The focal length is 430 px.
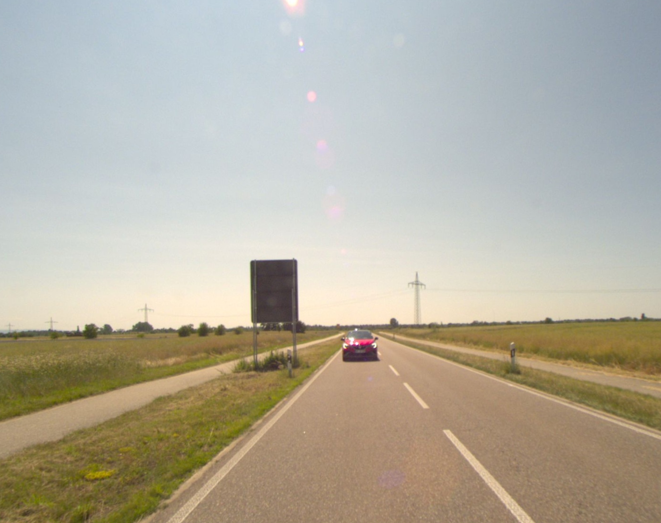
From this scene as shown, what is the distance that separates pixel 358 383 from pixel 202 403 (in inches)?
187

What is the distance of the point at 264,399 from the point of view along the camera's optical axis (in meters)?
10.4

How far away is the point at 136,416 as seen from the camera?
9.93 metres

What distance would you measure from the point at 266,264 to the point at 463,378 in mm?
11146

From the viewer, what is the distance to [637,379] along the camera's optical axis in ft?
48.9

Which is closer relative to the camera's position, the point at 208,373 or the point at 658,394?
the point at 658,394

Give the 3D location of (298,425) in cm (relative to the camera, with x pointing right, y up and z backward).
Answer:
(-58, -294, -748)

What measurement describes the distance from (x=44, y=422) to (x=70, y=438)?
110 inches

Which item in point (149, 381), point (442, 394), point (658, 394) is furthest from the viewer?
point (149, 381)

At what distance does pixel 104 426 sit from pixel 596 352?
21232mm

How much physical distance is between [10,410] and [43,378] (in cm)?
372

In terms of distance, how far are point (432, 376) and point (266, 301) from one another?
371 inches

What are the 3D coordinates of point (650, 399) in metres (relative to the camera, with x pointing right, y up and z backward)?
(8.12, -3.43, -9.94)

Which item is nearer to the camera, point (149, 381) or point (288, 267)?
point (149, 381)

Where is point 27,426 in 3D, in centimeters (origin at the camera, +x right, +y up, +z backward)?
(-687, -375, -986)

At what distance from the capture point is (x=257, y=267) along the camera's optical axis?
69.8ft

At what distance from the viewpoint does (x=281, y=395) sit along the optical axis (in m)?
10.9

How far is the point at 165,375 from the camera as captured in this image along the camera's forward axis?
19046 millimetres

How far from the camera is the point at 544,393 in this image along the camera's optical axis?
9981 mm

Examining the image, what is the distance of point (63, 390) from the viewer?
14583mm

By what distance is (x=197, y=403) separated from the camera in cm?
1100

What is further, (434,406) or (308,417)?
(434,406)

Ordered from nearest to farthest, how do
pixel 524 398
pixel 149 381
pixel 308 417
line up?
pixel 308 417, pixel 524 398, pixel 149 381
